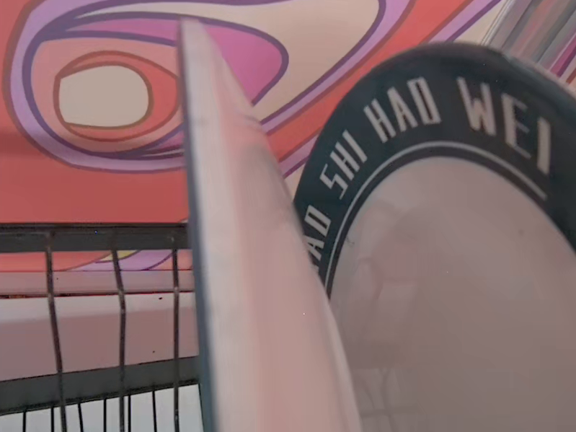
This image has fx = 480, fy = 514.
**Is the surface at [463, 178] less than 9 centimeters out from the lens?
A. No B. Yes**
A

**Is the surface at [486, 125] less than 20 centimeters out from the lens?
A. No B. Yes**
B

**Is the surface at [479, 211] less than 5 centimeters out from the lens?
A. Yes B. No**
B

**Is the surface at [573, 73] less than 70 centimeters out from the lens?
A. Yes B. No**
A

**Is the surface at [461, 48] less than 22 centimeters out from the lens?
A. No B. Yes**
B

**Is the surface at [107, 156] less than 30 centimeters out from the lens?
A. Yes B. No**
B

